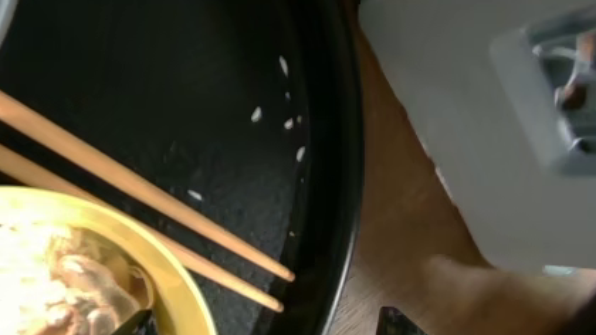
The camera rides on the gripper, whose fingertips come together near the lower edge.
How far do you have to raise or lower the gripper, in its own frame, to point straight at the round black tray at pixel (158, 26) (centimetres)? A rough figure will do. Up 4 cm.
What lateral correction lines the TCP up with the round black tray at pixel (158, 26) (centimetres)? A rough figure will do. Left 4 cm.
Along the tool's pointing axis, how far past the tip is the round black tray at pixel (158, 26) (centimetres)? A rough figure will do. 12 cm.
